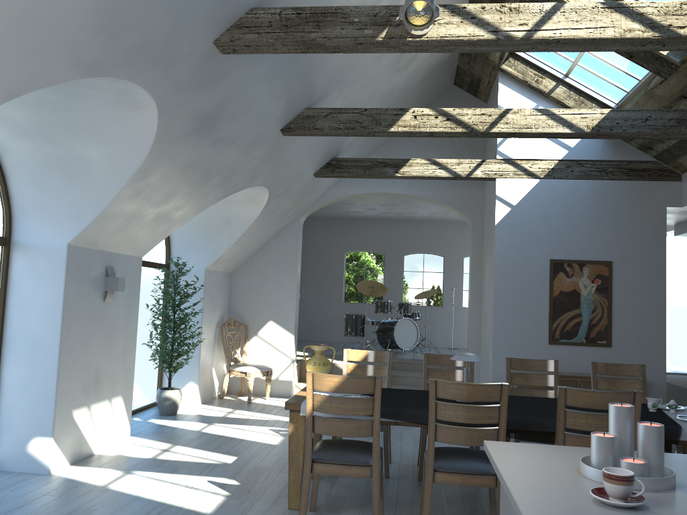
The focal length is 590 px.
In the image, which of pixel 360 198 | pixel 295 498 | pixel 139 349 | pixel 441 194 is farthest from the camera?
pixel 360 198

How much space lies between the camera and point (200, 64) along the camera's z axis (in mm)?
4002

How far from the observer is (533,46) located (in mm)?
3743

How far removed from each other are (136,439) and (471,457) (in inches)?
143

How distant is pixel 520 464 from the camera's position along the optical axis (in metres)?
2.16

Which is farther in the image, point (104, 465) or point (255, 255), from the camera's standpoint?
point (255, 255)

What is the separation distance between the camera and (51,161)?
463 centimetres

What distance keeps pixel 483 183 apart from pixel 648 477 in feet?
23.3

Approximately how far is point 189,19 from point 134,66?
17.0 inches

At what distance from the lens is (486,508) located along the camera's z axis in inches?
169

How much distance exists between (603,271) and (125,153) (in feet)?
18.5

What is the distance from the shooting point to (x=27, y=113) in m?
4.25

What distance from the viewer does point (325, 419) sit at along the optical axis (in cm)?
363

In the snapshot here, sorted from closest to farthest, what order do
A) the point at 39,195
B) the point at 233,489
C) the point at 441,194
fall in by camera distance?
1. the point at 233,489
2. the point at 39,195
3. the point at 441,194

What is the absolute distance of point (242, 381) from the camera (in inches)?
346

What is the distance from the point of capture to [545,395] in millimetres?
5330

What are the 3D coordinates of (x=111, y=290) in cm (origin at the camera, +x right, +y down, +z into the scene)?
(-210, 30, 536)

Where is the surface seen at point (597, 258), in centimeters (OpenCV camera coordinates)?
(311, 1, 729)

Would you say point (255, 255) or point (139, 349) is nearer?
point (139, 349)

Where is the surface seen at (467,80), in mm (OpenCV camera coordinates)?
(1775, -2531, 8485)

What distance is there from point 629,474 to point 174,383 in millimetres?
6917

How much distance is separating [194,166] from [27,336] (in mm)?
1938

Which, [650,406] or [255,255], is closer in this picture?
[650,406]
